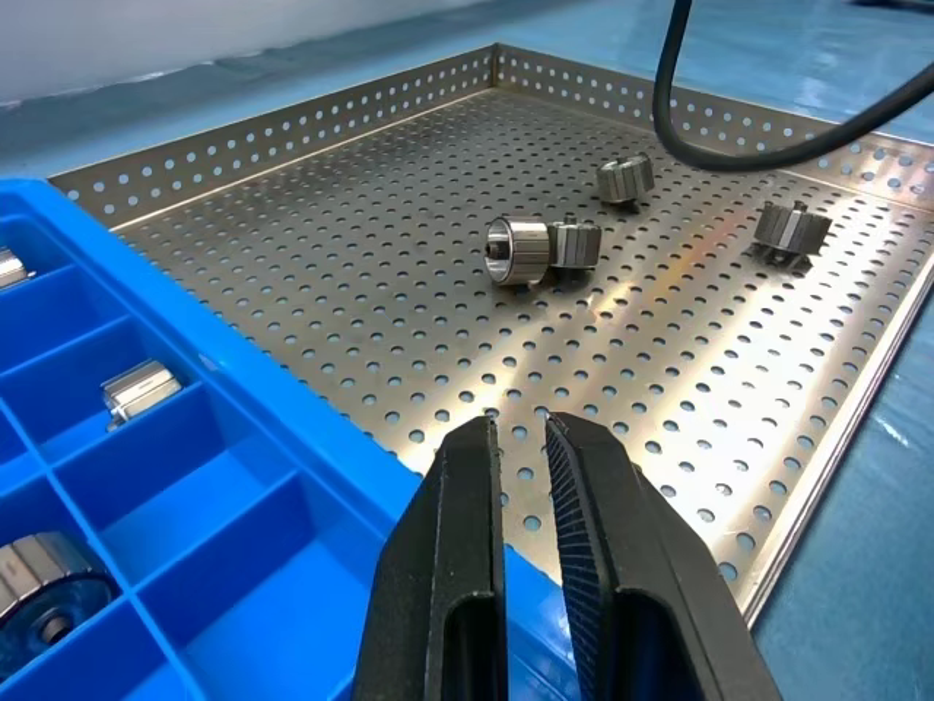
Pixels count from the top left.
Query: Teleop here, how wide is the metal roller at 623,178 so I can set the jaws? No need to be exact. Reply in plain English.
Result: I'd say 3 cm.
